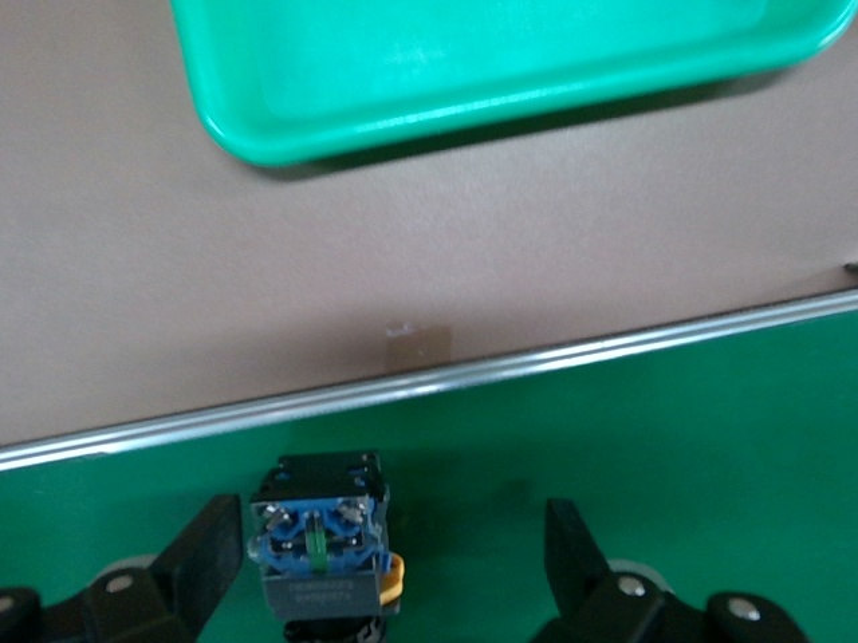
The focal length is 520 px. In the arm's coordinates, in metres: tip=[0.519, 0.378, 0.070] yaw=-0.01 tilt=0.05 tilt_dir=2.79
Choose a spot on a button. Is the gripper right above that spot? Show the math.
Button: at (322, 556)
Going straight down, the gripper lands at: (398, 512)
Error right in the image ≈ -0.017 m
Error up in the image ≈ 0.000 m
Image right, in the arm's axes = (cos(yaw), sin(yaw)) = (cos(-0.01), sin(-0.01)) = (1.000, -0.010)
Image up, in the arm's axes = (-sin(yaw), cos(yaw)) = (0.010, 1.000)
Move = error right * image right + error up * image up = -0.017 * (1.000, -0.010) + 0.000 * (0.010, 1.000) = (-0.017, 0.000) m
Goal = tip + move = (0.519, 0.378) + (-0.017, 0.000) = (0.502, 0.378) m
Distance to move = sqrt((-0.017)^2 + 0.000^2) = 0.017 m
Lined up (within 0.02 m)? 0.017 < 0.02, so yes
